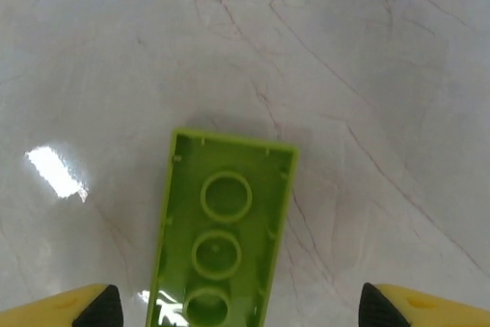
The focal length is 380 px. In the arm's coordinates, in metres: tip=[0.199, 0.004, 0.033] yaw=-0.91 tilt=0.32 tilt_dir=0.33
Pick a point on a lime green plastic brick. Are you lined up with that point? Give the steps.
Lime green plastic brick: at (221, 260)
Where the gripper would land: (237, 288)
Error right in the image ≈ -0.004 m
Error up in the image ≈ 0.008 m
Image right, in the arm's axes = (cos(yaw), sin(yaw)) = (cos(-0.91), sin(-0.91)) = (0.614, -0.790)
Image up, in the arm's axes = (-sin(yaw), cos(yaw)) = (0.790, 0.614)
Move = error right × image right + error up × image up = -0.004 × (0.614, -0.790) + 0.008 × (0.790, 0.614) = (0.004, 0.008) m
New position = tip + move = (0.199, 0.004) + (0.004, 0.008) = (0.203, 0.012) m
Length of the move = √(0.004² + 0.008²) = 0.009 m
Lined up (within 0.02 m)? 0.009 < 0.02, so yes
